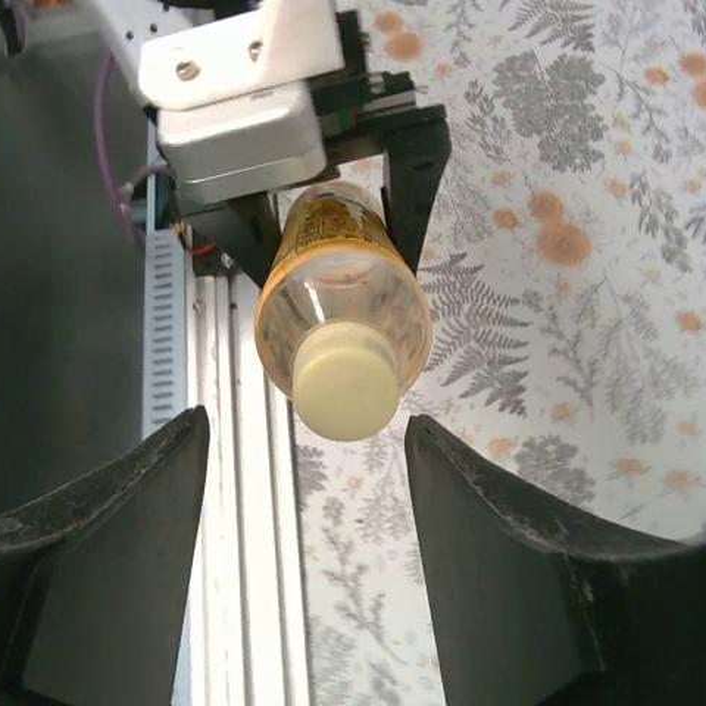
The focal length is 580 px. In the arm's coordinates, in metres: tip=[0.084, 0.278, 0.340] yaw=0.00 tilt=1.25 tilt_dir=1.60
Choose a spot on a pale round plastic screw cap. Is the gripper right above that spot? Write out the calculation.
Pale round plastic screw cap: at (344, 380)
Spot straight below the gripper: (309, 432)
Offset right in the picture ≈ 0.010 m
Offset up in the picture ≈ 0.012 m
Picture right, in the arm's axes = (cos(yaw), sin(yaw)) = (cos(0.00), sin(0.00)) = (1.000, 0.000)
Picture up, in the arm's axes = (-sin(yaw), cos(yaw)) = (0.000, 1.000)
Move = offset right × picture right + offset up × picture up = 0.010 × (1.000, 0.000) + 0.012 × (0.000, 1.000) = (0.010, 0.012) m
New position = tip + move = (0.084, 0.278) + (0.010, 0.012) = (0.094, 0.290) m
Length of the move = √(0.010² + 0.012²) = 0.016 m
Lined up (within 0.02 m)? 0.016 < 0.02, so yes
